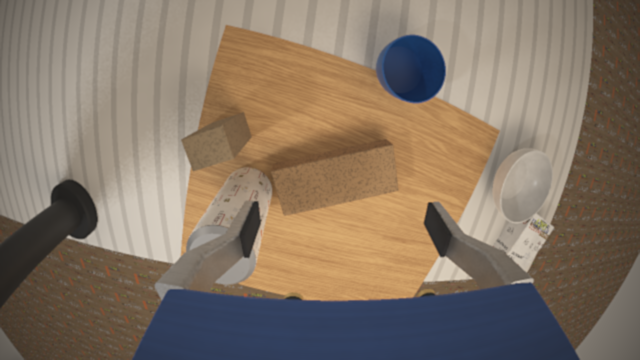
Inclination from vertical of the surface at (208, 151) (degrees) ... 90 deg
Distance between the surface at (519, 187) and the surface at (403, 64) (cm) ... 25 cm
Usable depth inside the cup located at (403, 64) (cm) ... 4 cm
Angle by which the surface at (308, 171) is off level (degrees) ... 0 deg
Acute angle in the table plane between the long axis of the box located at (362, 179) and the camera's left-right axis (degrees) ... 12 deg
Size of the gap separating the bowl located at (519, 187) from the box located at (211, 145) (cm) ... 29 cm
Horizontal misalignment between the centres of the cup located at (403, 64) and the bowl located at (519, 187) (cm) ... 22 cm
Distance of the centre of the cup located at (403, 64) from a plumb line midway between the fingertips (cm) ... 11 cm
